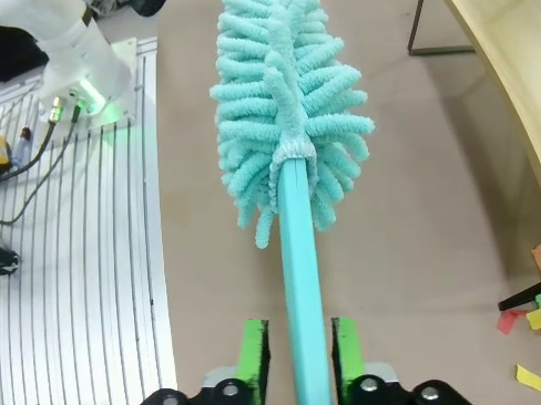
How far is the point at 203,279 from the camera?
461 millimetres

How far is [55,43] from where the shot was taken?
598 mm

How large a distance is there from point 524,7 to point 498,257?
0.323 m

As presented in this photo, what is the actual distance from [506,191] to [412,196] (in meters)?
0.135

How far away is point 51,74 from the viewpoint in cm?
68.3

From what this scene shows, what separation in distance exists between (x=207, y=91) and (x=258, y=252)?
262 millimetres

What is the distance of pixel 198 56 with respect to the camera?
608mm

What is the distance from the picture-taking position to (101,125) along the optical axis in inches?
29.13

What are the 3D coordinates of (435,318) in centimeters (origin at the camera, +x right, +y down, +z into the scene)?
(18.7, 13.0, 41.4)

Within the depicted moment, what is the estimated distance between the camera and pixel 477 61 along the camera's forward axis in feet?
1.832

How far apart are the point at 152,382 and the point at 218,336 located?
20.4cm

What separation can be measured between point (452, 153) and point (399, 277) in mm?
190

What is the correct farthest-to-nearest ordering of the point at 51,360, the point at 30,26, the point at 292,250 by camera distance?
1. the point at 51,360
2. the point at 30,26
3. the point at 292,250

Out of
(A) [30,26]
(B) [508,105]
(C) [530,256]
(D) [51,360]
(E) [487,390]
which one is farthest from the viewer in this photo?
(D) [51,360]

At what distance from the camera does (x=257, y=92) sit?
146 mm

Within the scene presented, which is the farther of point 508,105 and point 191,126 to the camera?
point 191,126

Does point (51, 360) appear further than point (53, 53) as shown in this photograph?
No

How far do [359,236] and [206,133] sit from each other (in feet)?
0.820

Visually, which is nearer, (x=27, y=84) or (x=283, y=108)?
(x=283, y=108)

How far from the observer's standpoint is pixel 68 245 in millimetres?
654

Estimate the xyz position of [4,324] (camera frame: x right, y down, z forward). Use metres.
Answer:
(-0.495, 0.220, 0.603)

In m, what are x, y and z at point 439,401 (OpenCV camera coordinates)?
(0.044, 0.051, 0.088)

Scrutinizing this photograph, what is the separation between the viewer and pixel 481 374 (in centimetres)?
38.1
